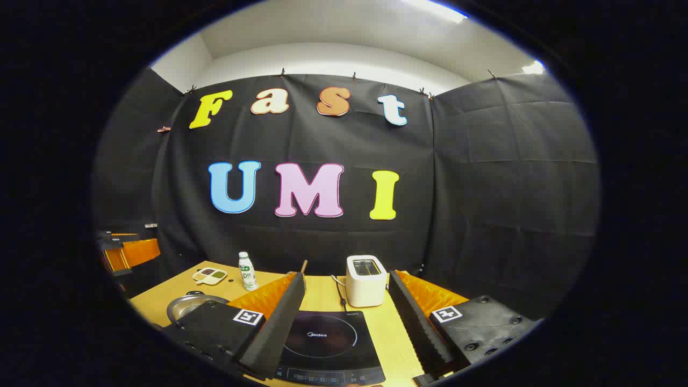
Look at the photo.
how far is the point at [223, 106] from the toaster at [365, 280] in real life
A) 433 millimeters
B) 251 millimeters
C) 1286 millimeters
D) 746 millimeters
C) 1286 millimeters
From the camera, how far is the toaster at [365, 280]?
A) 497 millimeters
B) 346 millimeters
A) 497 millimeters
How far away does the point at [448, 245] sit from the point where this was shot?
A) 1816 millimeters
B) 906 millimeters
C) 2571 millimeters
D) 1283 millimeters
B) 906 millimeters
